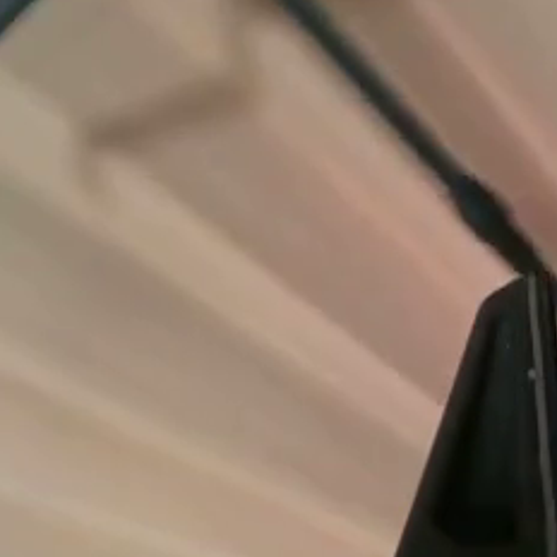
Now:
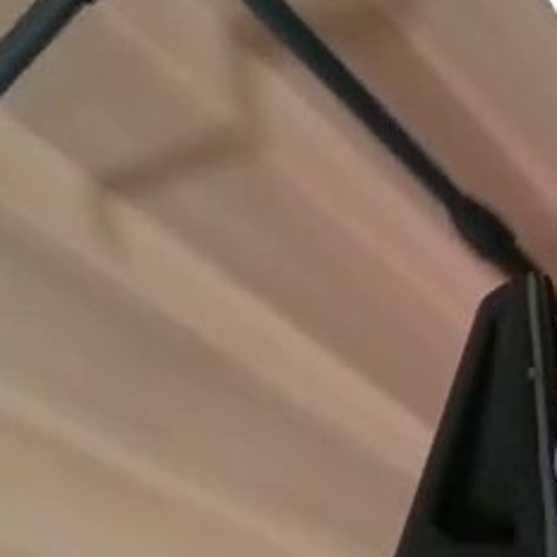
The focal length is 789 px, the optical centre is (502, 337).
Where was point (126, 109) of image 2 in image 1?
[116, 62]
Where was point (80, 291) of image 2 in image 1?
[67, 245]
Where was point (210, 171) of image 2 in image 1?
[202, 128]
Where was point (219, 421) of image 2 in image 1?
[208, 375]
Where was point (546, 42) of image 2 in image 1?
[552, 6]
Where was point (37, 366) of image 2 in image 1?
[23, 318]
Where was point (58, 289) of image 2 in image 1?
[45, 242]
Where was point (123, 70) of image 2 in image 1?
[113, 22]
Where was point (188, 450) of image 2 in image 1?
[176, 403]
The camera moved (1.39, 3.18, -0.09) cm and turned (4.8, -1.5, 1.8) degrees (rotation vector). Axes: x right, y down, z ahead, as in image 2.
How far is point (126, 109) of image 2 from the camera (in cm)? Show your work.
Match in image 1: (116, 62)
Lens distortion: small
With the camera's turn undone = (116, 62) rotated by (-4.8, 1.5, -1.8) degrees = (143, 148)
Parallax in y = 148 − 109 = 39 px
Pixels from centre = 148 − 337 = -189 px
Depth = (focal length × move down − pixels from centre × move ahead) ÷ parallax = (789 × 3.18 − (-189) × (-0.09)) ÷ 39 = (2509.02 − 17.01) ÷ 39 = 2492.01 ÷ 39 = 63.9 cm
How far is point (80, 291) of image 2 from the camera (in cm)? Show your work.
Match in image 1: (67, 245)
Lens distortion: small
With the camera's turn undone = (67, 245) rotated by (-4.8, 1.5, -1.8) degrees = (94, 325)
Parallax in y = 325 − 291 = 34 px
Pixels from centre = 325 − 337 = -12 px
Depth = (focal length × move down − pixels from centre × move ahead) ÷ parallax = (789 × 3.18 − (-12) × (-0.09)) ÷ 34 = (2509.02 − 1.08) ÷ 34 = 2507.94 ÷ 34 = 73.8 cm
